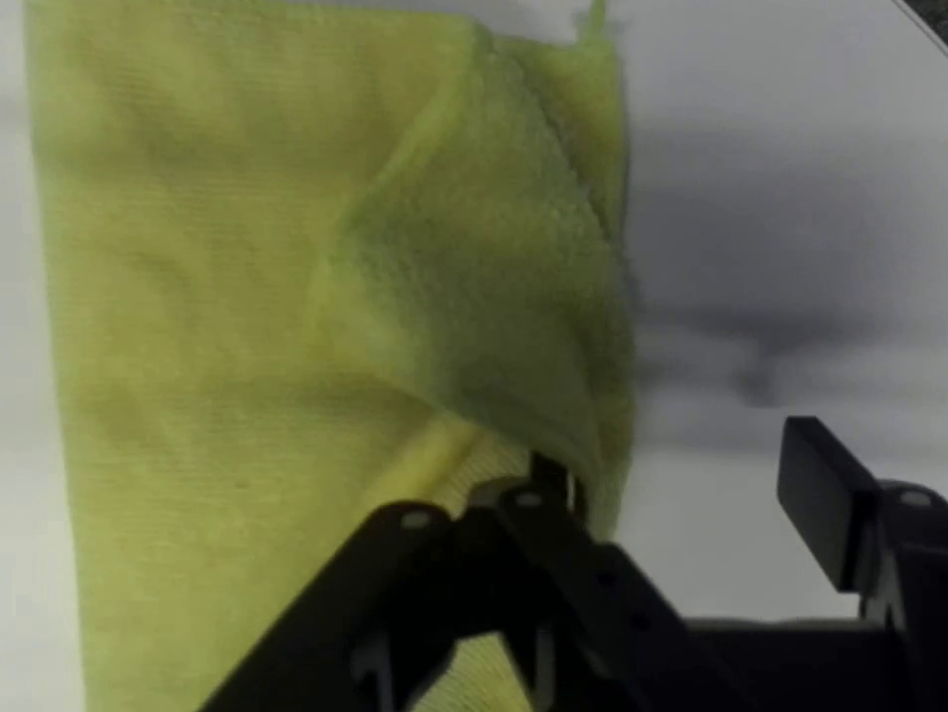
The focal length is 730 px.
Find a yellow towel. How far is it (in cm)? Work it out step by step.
Location: (330, 172)
Edges: (55, 357), (624, 313)
Span in the image = √((624 − 55)² + (357 − 313)²) = 571 px
True span ≈ 13.1 cm
Depth = focal length × true span ÷ span in the image = 730 × 13.1 ÷ 571 = 16.7 cm
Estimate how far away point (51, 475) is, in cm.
17.6
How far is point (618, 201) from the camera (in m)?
0.17
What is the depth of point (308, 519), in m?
0.17
